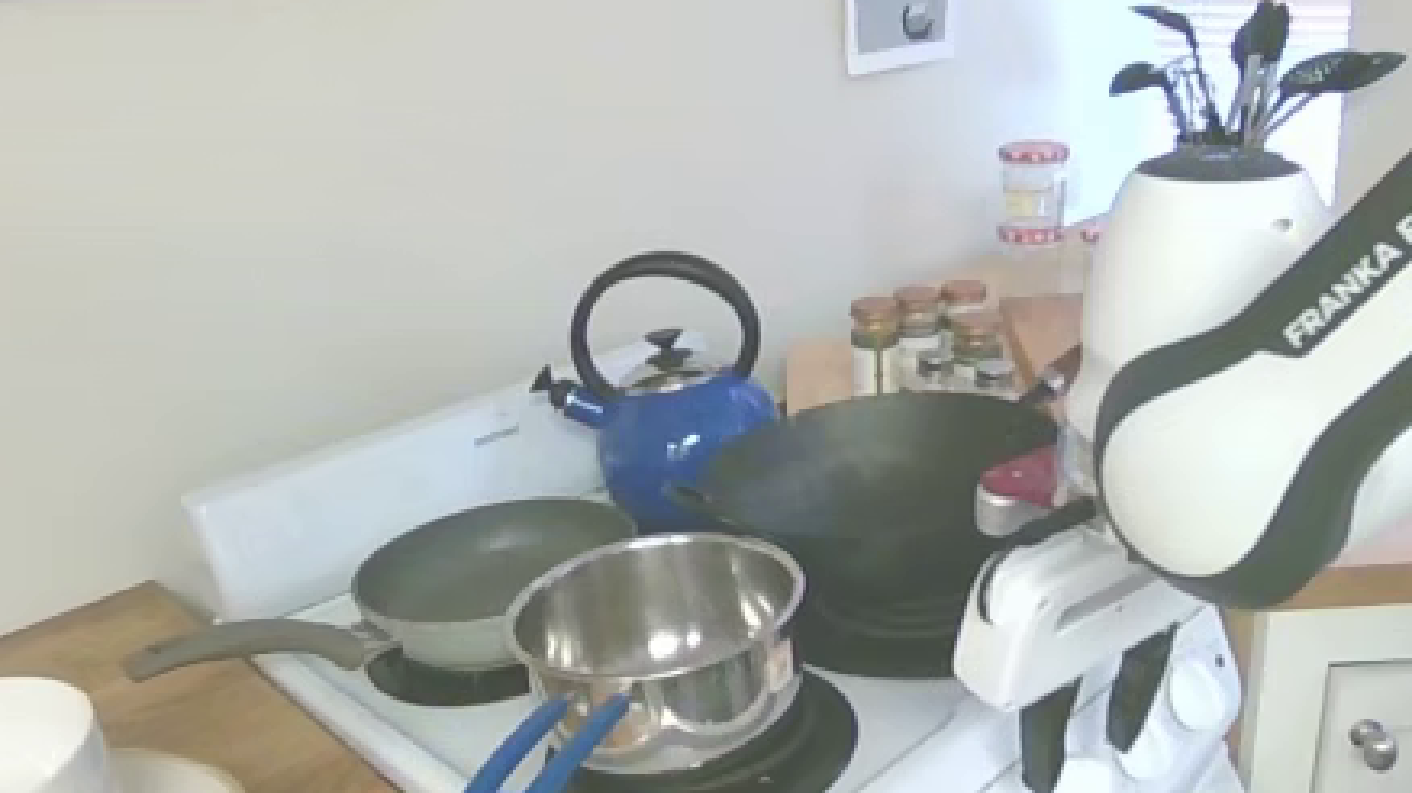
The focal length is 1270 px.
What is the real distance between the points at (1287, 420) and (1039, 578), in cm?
18.1
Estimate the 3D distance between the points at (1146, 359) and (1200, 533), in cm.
6.6
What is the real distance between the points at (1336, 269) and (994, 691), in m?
0.274
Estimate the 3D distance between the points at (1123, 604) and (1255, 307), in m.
0.240
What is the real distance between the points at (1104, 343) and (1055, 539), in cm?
9.5
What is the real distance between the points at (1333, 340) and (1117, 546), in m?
0.216
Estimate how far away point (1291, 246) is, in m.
0.503
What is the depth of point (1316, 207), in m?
0.509
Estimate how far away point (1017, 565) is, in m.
0.575
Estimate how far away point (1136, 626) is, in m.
0.639
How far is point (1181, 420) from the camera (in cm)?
43.6
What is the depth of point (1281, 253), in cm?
50.6
